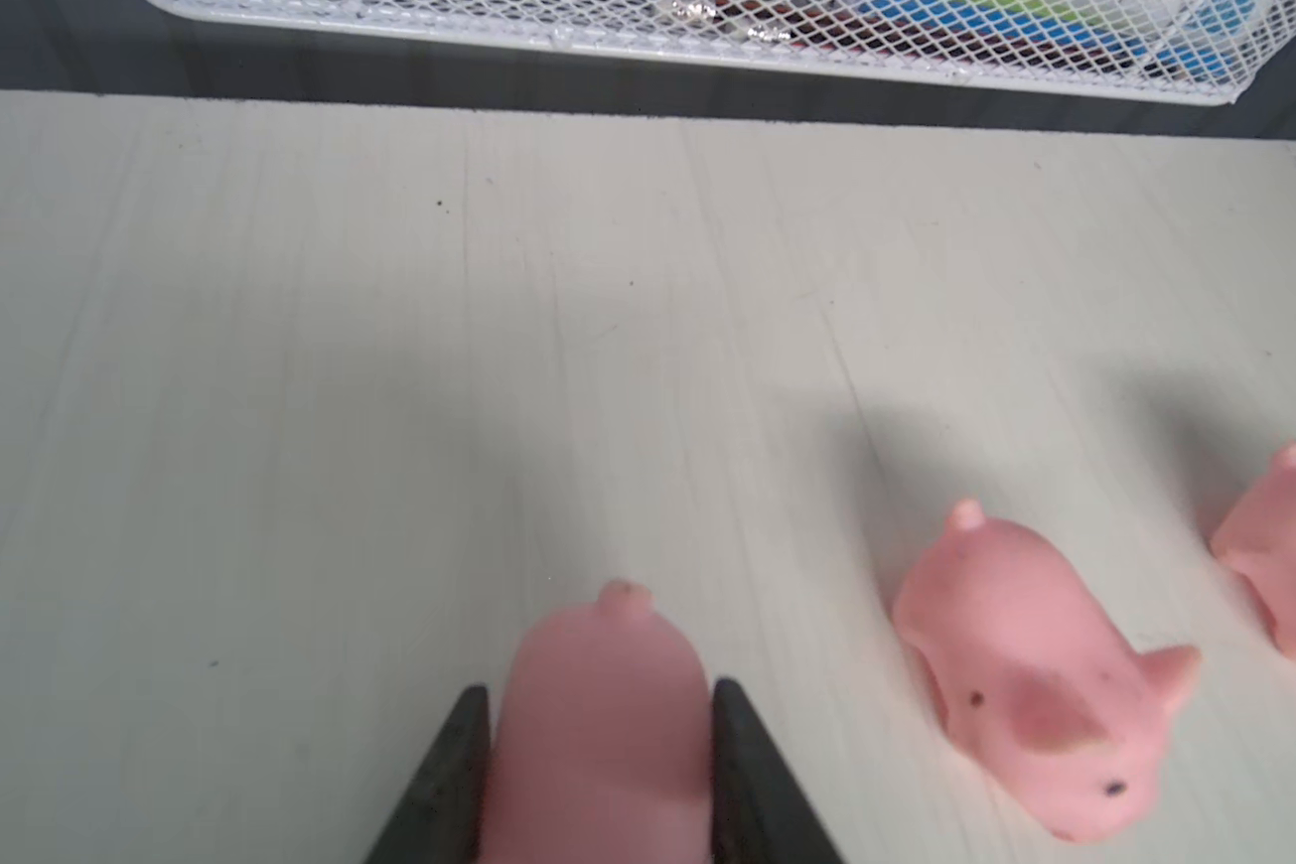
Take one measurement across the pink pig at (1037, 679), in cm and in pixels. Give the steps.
True span ≈ 3.2 cm
Edges: (977, 761), (1095, 600)
Span in pixels = sqrt((1095 - 977)^2 + (761 - 600)^2) = 200 px
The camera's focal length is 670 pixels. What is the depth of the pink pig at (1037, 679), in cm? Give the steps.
Distance from the camera = focal length * true span / span in pixels = 670 * 3.2 / 200 = 10.7 cm
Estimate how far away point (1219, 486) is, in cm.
15.8
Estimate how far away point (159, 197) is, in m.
0.157
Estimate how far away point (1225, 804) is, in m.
0.122
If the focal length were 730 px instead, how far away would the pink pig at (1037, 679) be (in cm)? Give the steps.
Distance from the camera = focal length * true span / span in pixels = 730 * 3.2 / 200 = 11.7 cm
